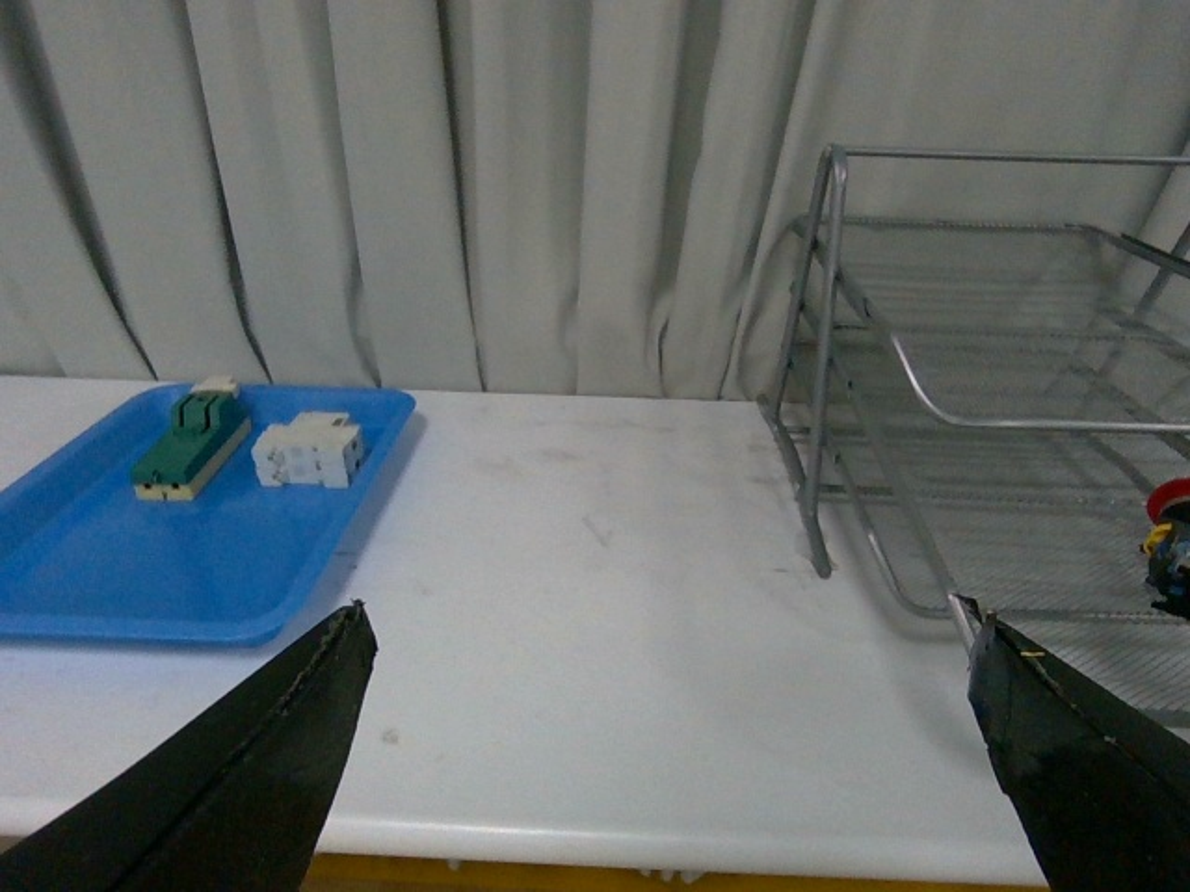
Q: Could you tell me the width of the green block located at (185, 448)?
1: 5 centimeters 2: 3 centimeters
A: 1
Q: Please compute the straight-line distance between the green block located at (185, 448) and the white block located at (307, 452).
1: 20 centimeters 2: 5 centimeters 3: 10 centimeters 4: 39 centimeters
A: 3
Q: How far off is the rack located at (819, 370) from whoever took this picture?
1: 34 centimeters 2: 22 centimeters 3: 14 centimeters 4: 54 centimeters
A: 4
